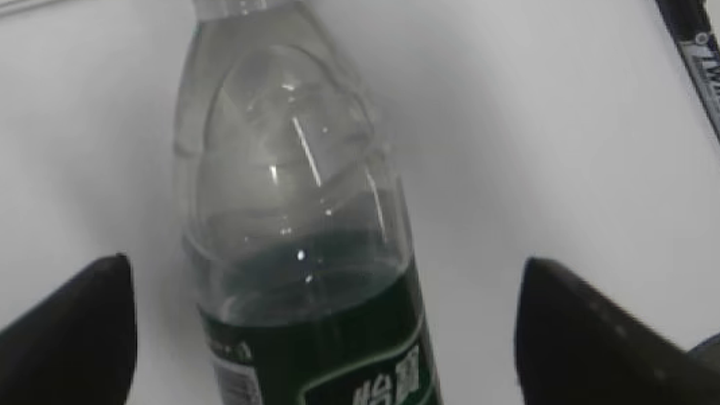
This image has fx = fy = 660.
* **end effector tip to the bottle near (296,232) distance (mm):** 36
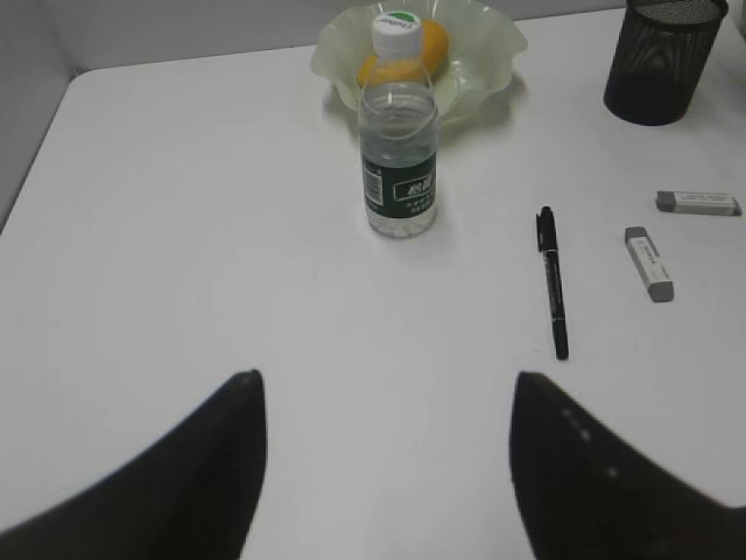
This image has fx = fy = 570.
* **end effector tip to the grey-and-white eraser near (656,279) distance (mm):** 363
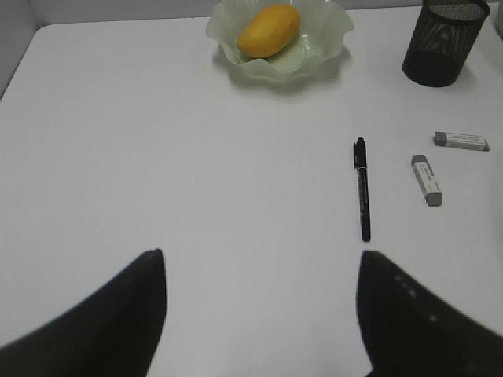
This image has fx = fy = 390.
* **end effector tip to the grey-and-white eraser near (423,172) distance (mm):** 375
